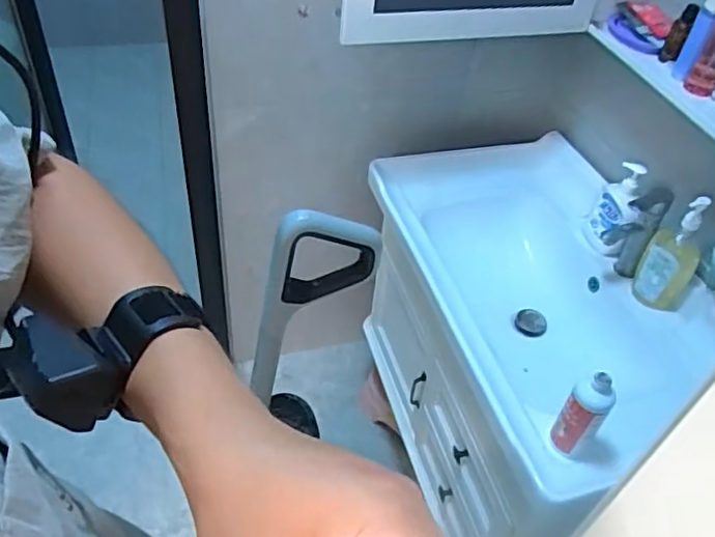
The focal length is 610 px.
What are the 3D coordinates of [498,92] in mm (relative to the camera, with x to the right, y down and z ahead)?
(331, -411, 1427)

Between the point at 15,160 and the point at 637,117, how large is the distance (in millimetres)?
1272

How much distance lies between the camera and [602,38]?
1.167m

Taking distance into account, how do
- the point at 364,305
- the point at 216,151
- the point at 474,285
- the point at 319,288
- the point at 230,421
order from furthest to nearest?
the point at 364,305 > the point at 216,151 > the point at 474,285 > the point at 319,288 > the point at 230,421

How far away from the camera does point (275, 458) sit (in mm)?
245

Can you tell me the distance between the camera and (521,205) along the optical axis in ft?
4.722

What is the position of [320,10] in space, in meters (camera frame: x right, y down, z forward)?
(-0.077, -0.536, 1.267)

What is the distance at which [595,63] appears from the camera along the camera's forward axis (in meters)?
1.256

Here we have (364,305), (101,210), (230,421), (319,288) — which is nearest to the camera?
(230,421)

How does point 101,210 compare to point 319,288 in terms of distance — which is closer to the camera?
point 101,210

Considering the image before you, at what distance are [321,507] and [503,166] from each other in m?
1.387

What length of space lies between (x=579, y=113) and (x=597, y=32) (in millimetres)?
238

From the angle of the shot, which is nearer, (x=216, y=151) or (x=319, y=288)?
(x=319, y=288)

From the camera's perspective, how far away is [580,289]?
1.296 m

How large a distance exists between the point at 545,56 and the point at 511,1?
0.697 feet

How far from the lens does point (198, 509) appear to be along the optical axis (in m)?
0.247

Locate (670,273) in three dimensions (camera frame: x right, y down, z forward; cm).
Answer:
(59.5, 0.9, 115.6)

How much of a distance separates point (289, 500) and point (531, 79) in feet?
4.311

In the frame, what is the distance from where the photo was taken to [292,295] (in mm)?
810

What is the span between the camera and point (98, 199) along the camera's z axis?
0.405m

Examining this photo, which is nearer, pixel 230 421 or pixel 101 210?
pixel 230 421

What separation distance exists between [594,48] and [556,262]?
0.446m

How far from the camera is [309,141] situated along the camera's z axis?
164.6cm
